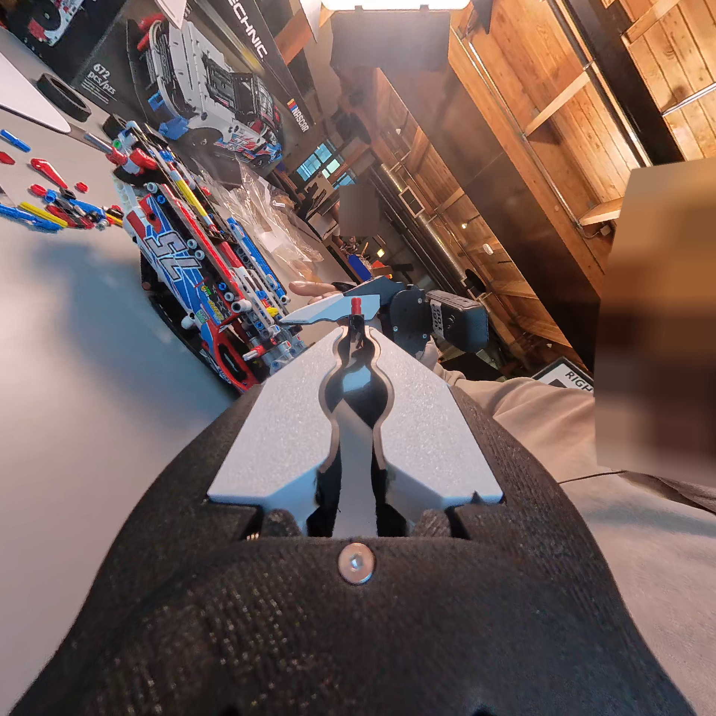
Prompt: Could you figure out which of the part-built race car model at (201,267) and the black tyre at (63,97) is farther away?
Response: The black tyre, by depth.

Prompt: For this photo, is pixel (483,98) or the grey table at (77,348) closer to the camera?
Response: The grey table at (77,348) is closer to the camera.

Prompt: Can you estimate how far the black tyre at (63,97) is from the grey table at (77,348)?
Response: I'd say 0.355 m.

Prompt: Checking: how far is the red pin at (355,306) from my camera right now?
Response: The depth is 0.187 m.

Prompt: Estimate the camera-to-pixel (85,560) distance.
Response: Depth: 0.113 m.

